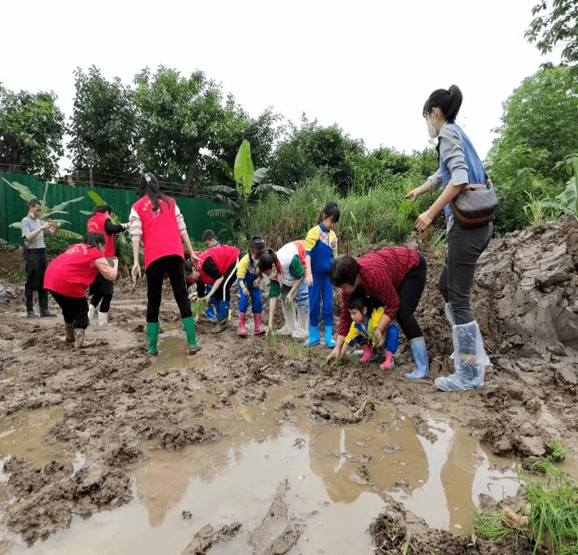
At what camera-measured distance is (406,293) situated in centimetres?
358

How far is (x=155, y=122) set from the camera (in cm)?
1455

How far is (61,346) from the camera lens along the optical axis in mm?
4581

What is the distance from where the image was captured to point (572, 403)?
290cm

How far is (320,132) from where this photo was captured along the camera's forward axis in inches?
639

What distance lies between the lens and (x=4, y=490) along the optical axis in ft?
6.41

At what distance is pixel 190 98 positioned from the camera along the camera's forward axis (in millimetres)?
15419

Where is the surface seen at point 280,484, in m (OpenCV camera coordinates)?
(-0.04, 0.98, 2.00)

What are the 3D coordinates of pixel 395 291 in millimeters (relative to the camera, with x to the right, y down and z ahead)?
(862, 111, 3415)

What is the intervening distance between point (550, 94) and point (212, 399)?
21717mm

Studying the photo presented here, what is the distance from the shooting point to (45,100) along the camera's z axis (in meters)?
14.0

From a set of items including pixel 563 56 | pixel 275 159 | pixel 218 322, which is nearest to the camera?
pixel 218 322

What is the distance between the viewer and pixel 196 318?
597cm

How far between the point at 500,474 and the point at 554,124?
811 inches

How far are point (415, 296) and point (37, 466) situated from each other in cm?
288

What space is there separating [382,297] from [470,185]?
105 centimetres

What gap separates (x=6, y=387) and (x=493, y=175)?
842 centimetres

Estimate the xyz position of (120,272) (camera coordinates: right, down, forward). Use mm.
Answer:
(-4129, -120, 10324)

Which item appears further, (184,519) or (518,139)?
(518,139)

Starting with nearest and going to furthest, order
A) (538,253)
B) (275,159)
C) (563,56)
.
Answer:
(538,253)
(563,56)
(275,159)

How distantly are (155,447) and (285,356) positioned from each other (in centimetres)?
199

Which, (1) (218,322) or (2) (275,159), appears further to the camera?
(2) (275,159)
